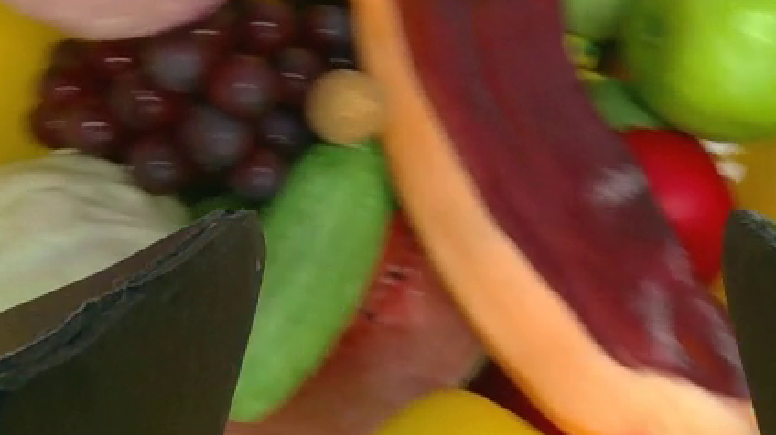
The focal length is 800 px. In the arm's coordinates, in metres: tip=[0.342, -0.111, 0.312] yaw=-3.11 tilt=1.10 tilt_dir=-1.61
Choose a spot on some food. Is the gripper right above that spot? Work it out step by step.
Food: pixel (736, 31)
Going straight down, the gripper lands at: (444, 266)
Offset right in the image ≈ 0.099 m
Offset up in the image ≈ 0.081 m
Image right, in the arm's axes = (cos(yaw), sin(yaw)) = (cos(-3.11), sin(-3.11)) = (-1.000, -0.032)
Image up, in the arm's axes = (-sin(yaw), cos(yaw)) = (0.032, -1.000)
Move = offset right · image right + offset up · image up = 0.099 · (-1.000, -0.032) + 0.081 · (0.032, -1.000) = (-0.096, -0.084) m
Target = tip + move = (0.342, -0.111) + (-0.096, -0.084) = (0.246, -0.195) m
Distance to move = √((-0.096)² + (-0.084)²) = 0.128 m
Lined up (within 0.02 m)? 0.128 ≥ 0.02, so no
